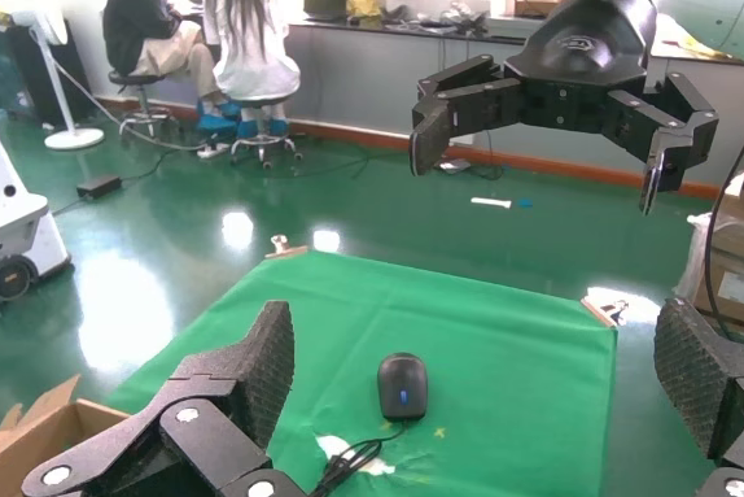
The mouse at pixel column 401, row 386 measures 6.1 cm across.
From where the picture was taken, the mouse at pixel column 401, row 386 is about 67.1 cm away.
